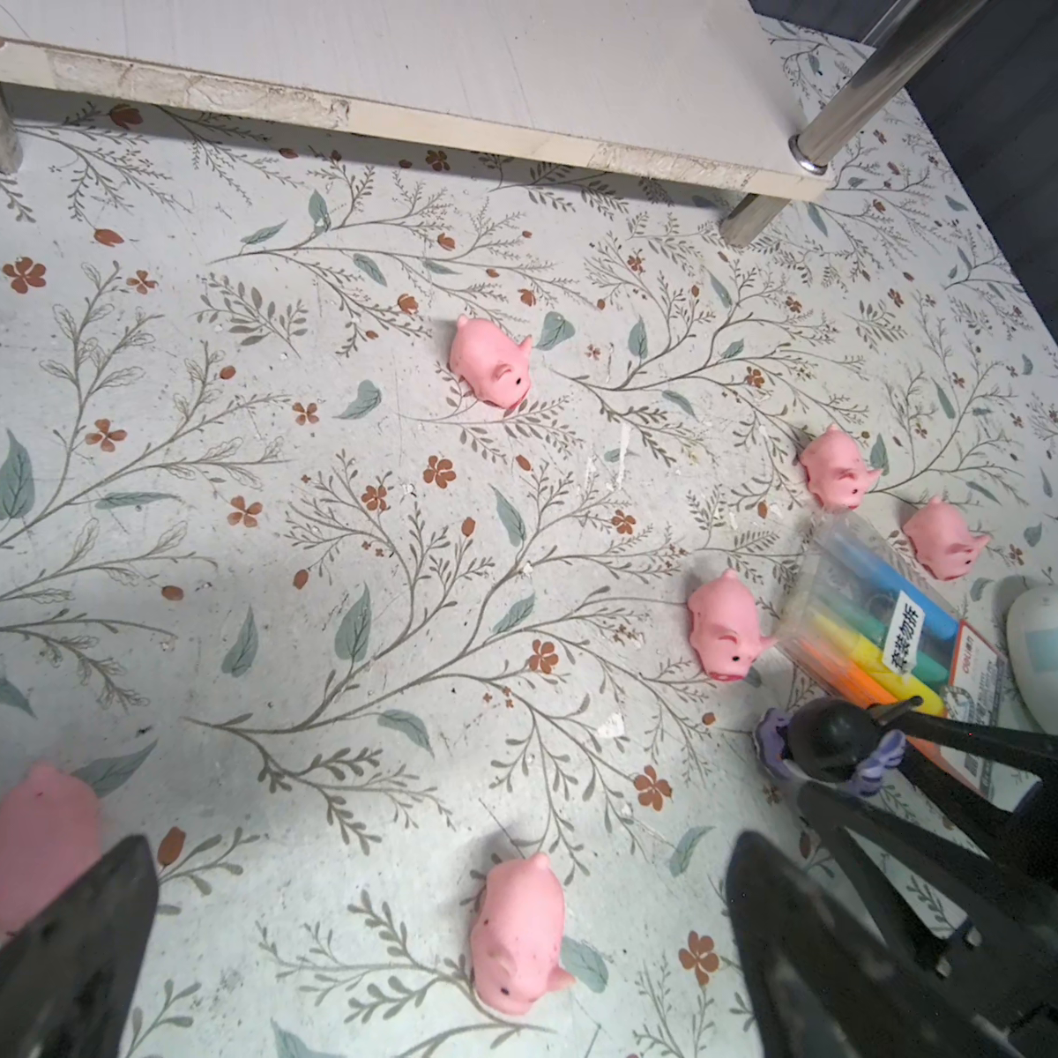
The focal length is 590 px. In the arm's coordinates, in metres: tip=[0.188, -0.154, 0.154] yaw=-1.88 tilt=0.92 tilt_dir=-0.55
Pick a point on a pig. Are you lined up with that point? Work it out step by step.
Pig: at (519, 927)
Going straight down, the gripper lands at: (315, 837)
Gap right in the picture ≈ 0.071 m
Gap up in the picture ≈ -0.027 m
Picture right, in the arm's axes = (cos(yaw), sin(yaw)) = (cos(-1.88), sin(-1.88)) = (-0.304, -0.953)
Picture up, in the arm's axes = (-sin(yaw), cos(yaw)) = (0.953, -0.304)
Move = gap right · picture right + gap up · picture up = 0.071 · (-0.304, -0.953) + (-0.027) · (0.953, -0.304) = (-0.047, -0.059) m
New position = tip + move = (0.188, -0.154) + (-0.047, -0.059) = (0.141, -0.213) m
Length of the move = √((-0.047)² + (-0.059)²) = 0.075 m
Lined up (within 0.02 m)? 0.075 ≥ 0.02, so no
